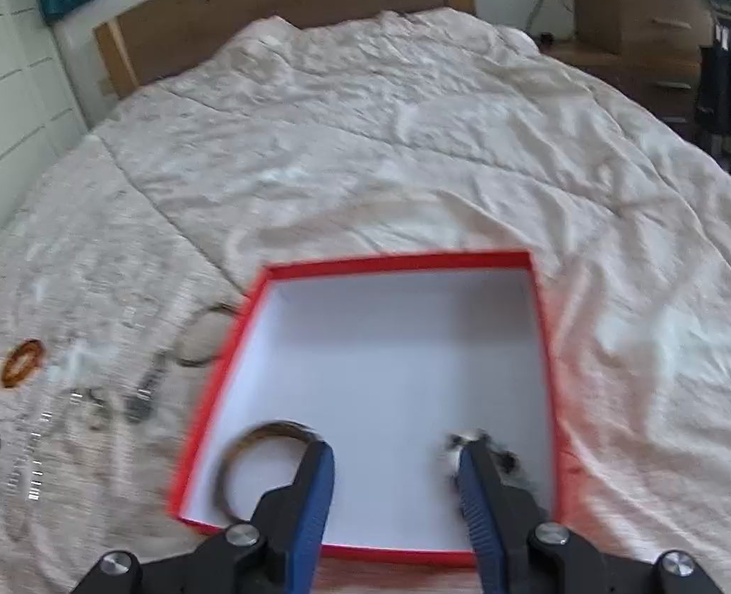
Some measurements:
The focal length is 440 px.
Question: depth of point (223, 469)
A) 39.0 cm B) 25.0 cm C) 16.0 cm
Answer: B) 25.0 cm

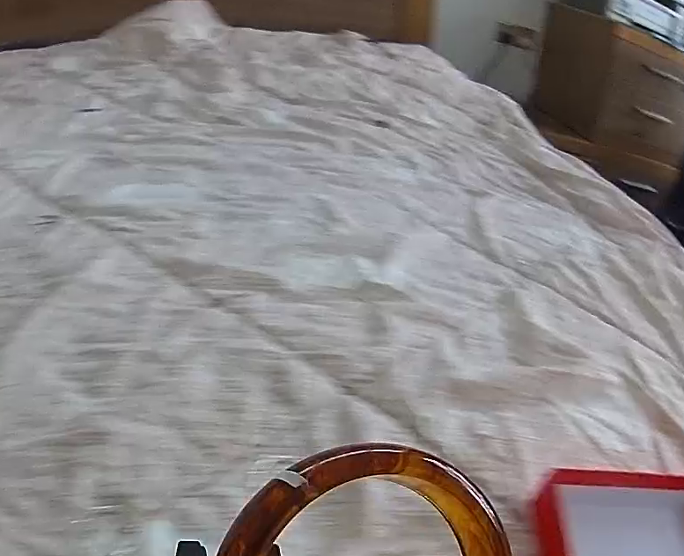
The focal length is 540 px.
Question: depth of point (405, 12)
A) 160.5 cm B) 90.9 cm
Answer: A) 160.5 cm

